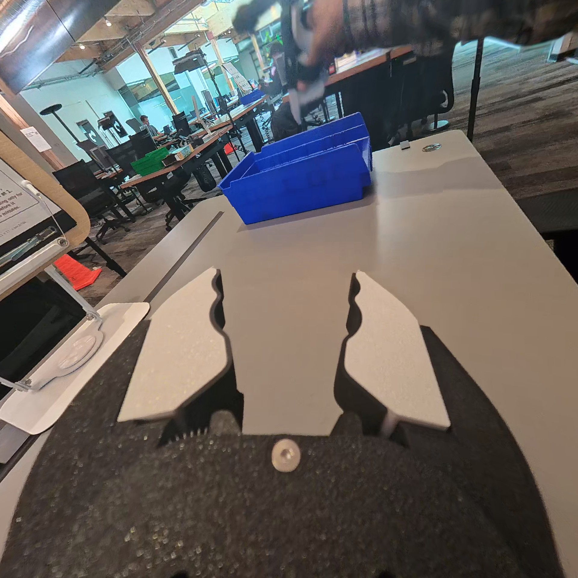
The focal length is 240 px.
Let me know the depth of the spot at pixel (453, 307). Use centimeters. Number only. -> 24.1
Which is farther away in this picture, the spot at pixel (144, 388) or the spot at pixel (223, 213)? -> spot at pixel (223, 213)
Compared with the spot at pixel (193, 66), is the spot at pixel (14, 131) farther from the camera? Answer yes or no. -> Yes.
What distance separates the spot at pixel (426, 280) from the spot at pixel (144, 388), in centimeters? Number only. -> 28.9
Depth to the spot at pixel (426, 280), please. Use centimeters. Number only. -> 27.6
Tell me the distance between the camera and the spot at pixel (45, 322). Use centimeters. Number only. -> 99.0
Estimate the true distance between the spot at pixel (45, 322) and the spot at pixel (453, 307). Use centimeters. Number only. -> 138.5
